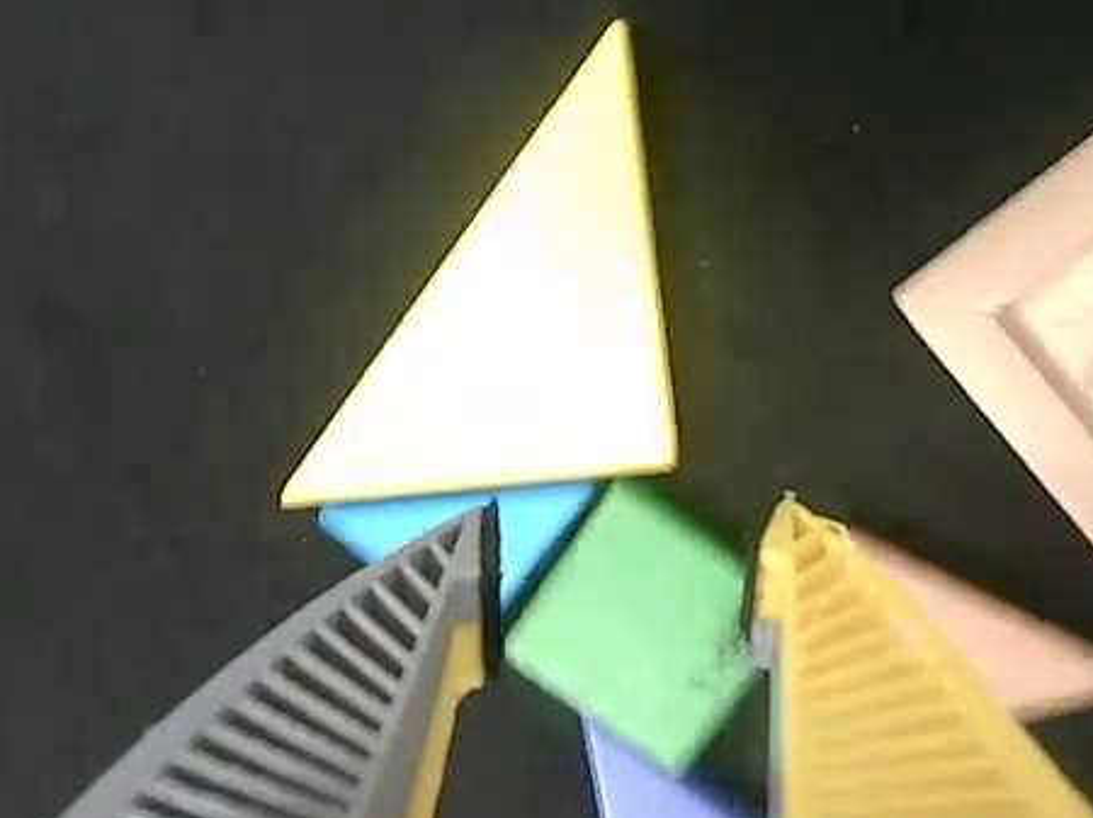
> what depth is the green square at
(in meters) Answer in a sentence.
The z-distance from the camera to the green square is 0.177 m.
> Tell me how wide the green square is. (in meters) Answer in a sentence.
The estimated width of the green square is 0.036 m.
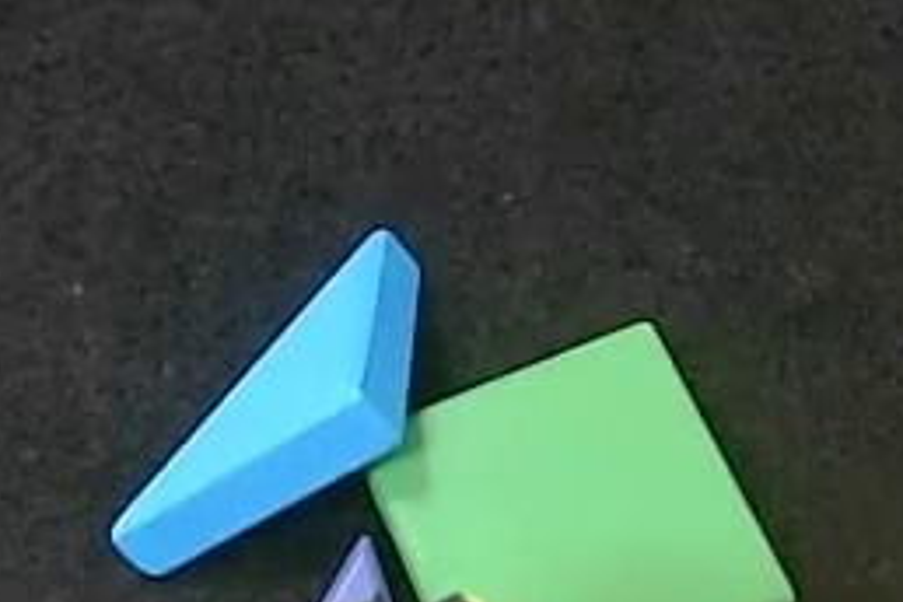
> what depth is the blue triangle @ column 313, row 414 at
(in meters) Answer in a sentence.
The z-distance from the camera to the blue triangle @ column 313, row 414 is 0.162 m.
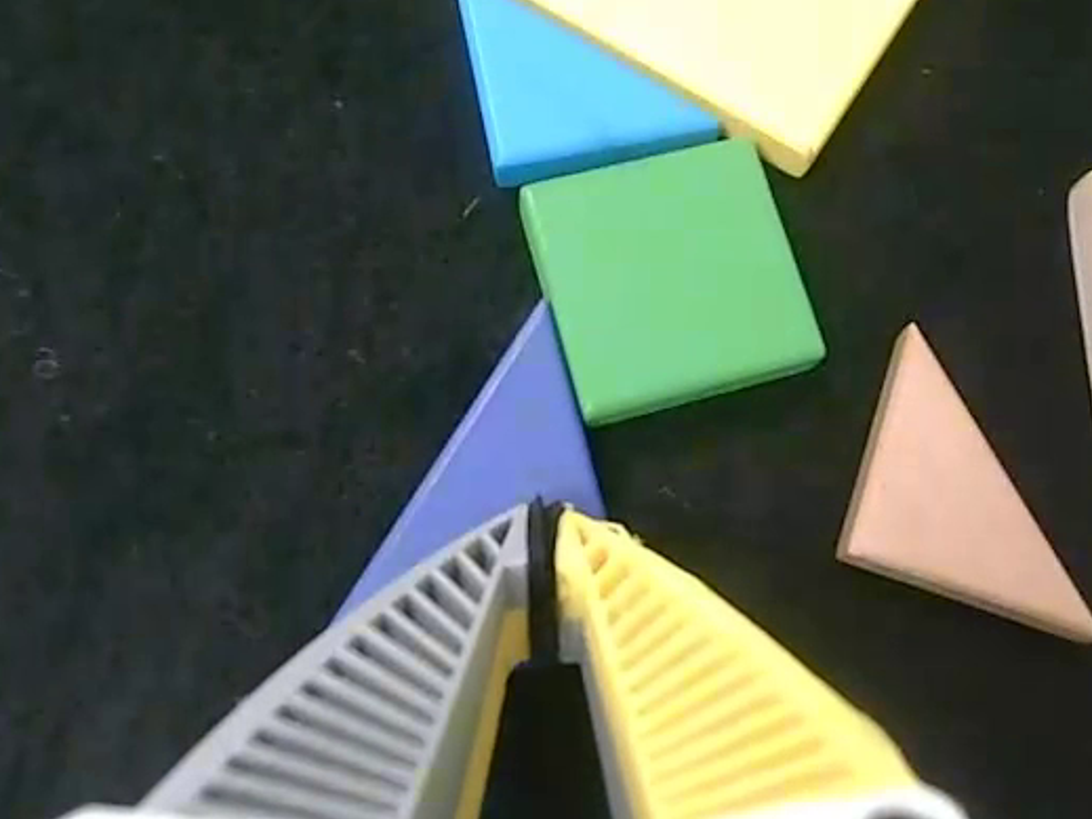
> what depth is the tan triangle @ column 941, row 523 at
(in meters) Answer in a sentence.
The z-distance from the camera to the tan triangle @ column 941, row 523 is 0.127 m.
